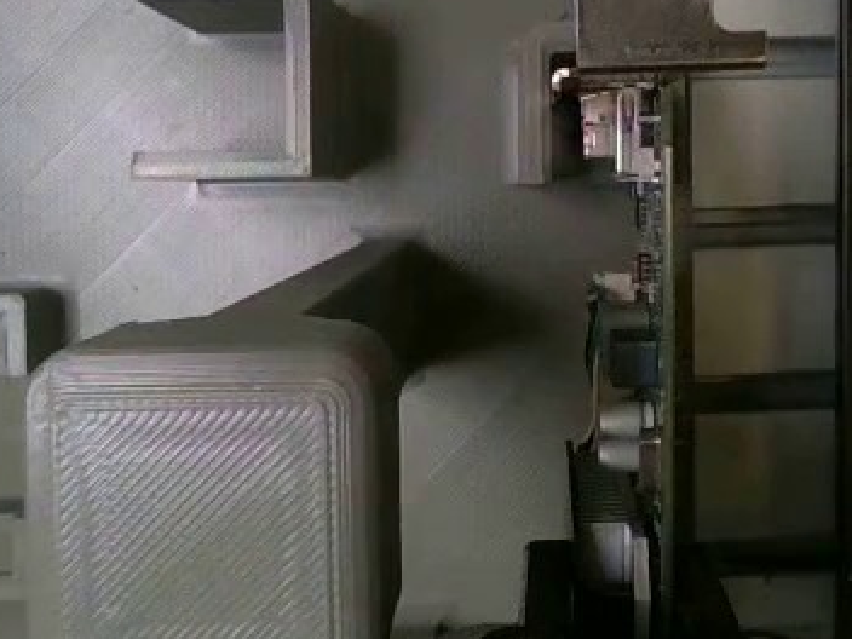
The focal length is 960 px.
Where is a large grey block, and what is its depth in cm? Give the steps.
Position in the image: (209, 511)
Opposite edges: (25, 471), (398, 471)
Apparent size = 398 - 25 = 373 px
True size ≈ 3.1 cm
Depth = focal length · true size / apparent size = 960 · 3.1 / 373 = 8.0 cm
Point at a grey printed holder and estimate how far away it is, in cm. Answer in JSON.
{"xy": [64, 95], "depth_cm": 20.9}
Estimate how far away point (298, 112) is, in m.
0.176
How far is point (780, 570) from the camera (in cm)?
22.4
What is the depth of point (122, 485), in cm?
7.7
